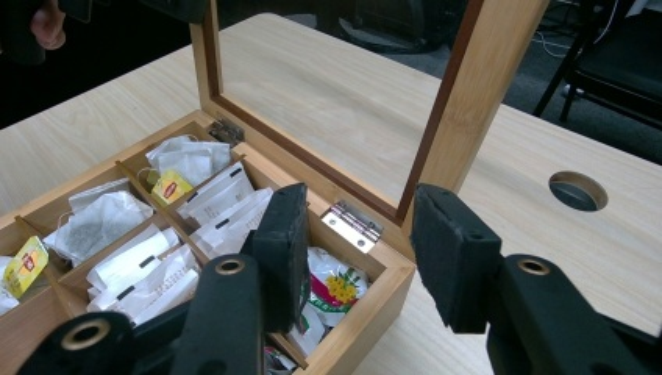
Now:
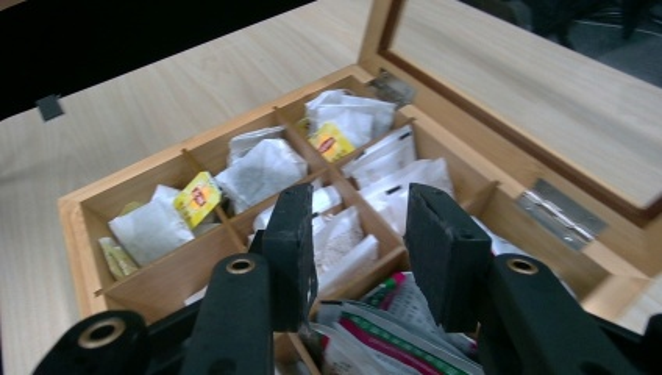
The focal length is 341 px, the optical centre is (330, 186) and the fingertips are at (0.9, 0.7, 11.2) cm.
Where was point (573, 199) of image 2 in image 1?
[359, 209]
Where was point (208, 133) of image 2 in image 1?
[47, 195]
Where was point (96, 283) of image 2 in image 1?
out of view
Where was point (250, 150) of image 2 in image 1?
[86, 207]
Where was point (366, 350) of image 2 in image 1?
out of view
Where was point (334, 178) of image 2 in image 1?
[170, 221]
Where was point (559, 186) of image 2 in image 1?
[349, 200]
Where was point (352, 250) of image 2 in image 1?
[172, 287]
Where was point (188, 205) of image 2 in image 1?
[18, 272]
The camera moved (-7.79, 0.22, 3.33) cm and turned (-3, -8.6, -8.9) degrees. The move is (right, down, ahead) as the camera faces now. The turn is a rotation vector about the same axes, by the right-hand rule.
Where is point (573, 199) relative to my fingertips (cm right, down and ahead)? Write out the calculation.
In image 1: (359, 209)
Lens distortion: small
Without the rotation = (359, 209) rotated by (3, 8.6, 8.9) degrees = (409, 200)
Disparity in x = 409 - 573 = -164 px
Pixels from centre = 409 - 330 = 79 px
Depth = (focal length * move right - pixels from centre * move ahead) / disparity = (341 * (-7.79) - 79 * 3.33) / (-164) = (-2656.39 - 263.07) / (-164) = -2919.46 / (-164) = 17.8 cm
Right of the camera: about 12.9 cm
Down from the camera: about 0.6 cm
From the fingertips = (right, down, depth) - fingertips = (12.9, 0.6, 17.8) - (0.9, 0.7, 11.2) = (12.0, -0.1, 6.6) cm
Between the fingers? no
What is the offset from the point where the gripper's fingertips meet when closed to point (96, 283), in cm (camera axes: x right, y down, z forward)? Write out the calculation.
In image 1: out of view, so can't triangulate
Depth by eye: about 17.1 cm
Right of the camera: about -11.9 cm
Down from the camera: about 4.9 cm
From the fingertips = (right, down, depth) - fingertips = (-11.9, 4.9, 17.1) - (0.9, 0.7, 11.2) = (-12.8, 4.2, 5.9) cm
Between the fingers? no
